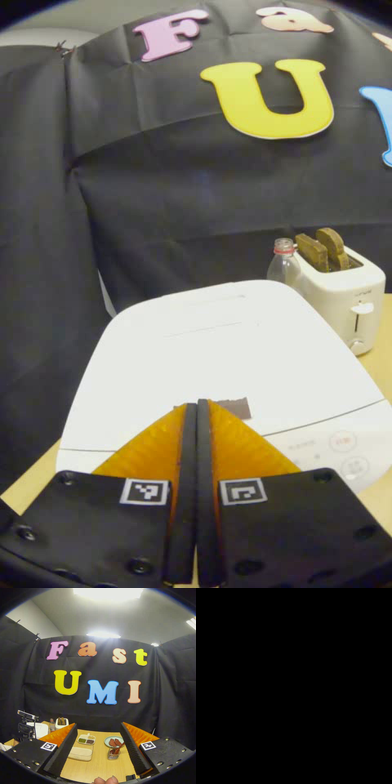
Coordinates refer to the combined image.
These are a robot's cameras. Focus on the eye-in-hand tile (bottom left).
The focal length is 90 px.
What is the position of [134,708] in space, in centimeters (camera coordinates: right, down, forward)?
(43.4, 29.8, 94.5)

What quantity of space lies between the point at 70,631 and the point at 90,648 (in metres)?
2.22

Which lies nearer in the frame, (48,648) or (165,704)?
(165,704)

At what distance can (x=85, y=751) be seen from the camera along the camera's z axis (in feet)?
1.59

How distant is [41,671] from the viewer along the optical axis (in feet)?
2.97

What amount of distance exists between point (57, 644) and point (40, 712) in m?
1.03

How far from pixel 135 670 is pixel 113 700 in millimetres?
503

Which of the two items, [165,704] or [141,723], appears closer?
[165,704]

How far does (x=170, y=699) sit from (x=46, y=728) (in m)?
1.25

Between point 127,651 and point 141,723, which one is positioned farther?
point 127,651

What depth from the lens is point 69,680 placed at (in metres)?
0.94

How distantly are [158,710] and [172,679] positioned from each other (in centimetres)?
47.2

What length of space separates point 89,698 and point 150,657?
1050 millimetres

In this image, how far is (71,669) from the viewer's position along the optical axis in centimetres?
95.2

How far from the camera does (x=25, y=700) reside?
0.85m

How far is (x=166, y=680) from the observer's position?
2.704 feet

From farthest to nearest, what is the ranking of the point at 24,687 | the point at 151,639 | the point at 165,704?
the point at 151,639 → the point at 24,687 → the point at 165,704

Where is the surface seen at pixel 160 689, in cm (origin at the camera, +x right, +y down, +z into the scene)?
(77.1, 5.0, 87.9)

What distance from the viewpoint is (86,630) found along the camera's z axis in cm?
229.7

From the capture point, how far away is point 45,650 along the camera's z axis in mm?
902

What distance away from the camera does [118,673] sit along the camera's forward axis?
0.99 meters

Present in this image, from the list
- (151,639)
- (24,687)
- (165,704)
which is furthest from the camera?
(151,639)

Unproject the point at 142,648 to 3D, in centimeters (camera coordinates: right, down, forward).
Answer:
(65.1, -62.9, 104.9)
